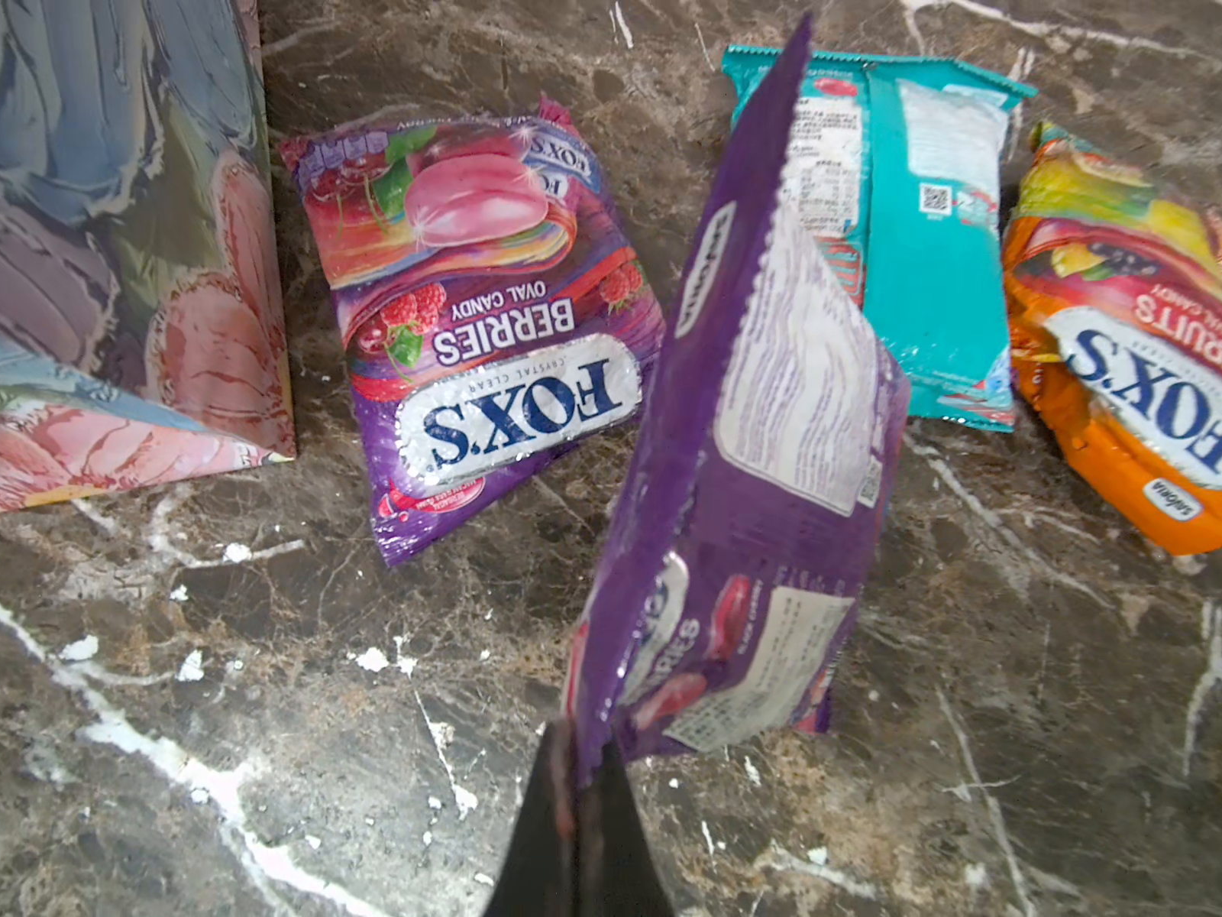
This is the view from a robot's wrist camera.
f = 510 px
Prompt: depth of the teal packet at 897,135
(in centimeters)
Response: About 21 cm.

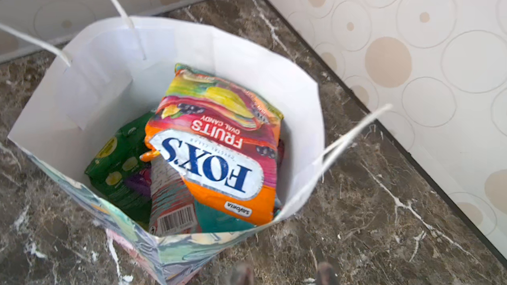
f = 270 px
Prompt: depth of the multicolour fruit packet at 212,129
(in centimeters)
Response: About 23 cm.

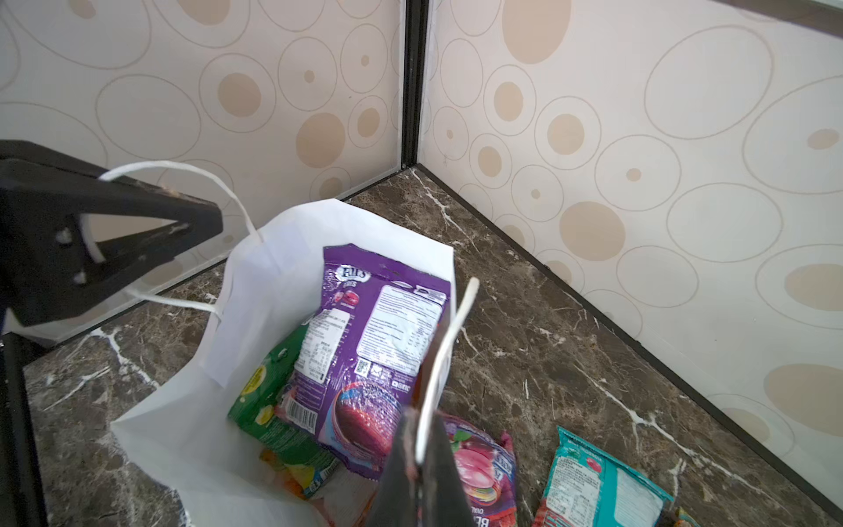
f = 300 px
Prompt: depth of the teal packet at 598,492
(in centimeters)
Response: About 34 cm.

